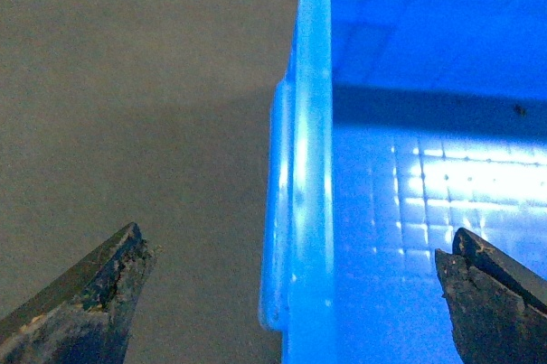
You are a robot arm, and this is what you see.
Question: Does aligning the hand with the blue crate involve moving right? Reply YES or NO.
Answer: YES.

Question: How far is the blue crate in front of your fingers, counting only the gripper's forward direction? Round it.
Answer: Approx. 0.22 m.

